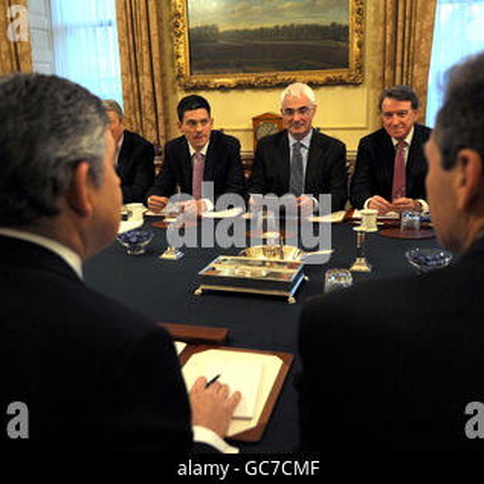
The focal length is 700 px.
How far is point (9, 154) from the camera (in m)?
1.096
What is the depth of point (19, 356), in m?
1.037
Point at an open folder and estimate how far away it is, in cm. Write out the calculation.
Pixel: (243, 379)
Endpoints: (188, 345), (272, 408)
Apparent span = √((272 − 188)² + (408 − 345)²) = 105 px
Real span ≈ 22.1 cm
Distance = focal length × real span / apparent span = 700 × 22.1 / 105 = 147.3 cm
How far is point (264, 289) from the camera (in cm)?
193.8
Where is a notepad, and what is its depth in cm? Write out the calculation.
Pixel: (240, 383)
Endpoints: (225, 362), (255, 409)
Apparent span = √((255 − 225)² + (409 − 362)²) = 56 px
Real span ≈ 11.8 cm
Distance = focal length × real span / apparent span = 700 × 11.8 / 56 = 147.5 cm
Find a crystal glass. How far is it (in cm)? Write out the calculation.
Pixel: (428, 258)
Endpoints: (406, 258), (451, 258)
Apparent span = 451 − 406 = 45 px
Real span ≈ 13.0 cm
Distance = focal length × real span / apparent span = 700 × 13.0 / 45 = 202.2 cm
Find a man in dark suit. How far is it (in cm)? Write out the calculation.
Pixel: (300, 156)
Endpoints: (287, 86), (310, 209)
Apparent span = √((310 − 287)² + (209 − 86)²) = 125 px
Real span ≈ 68.6 cm
Distance = focal length × real span / apparent span = 700 × 68.6 / 125 = 384.2 cm
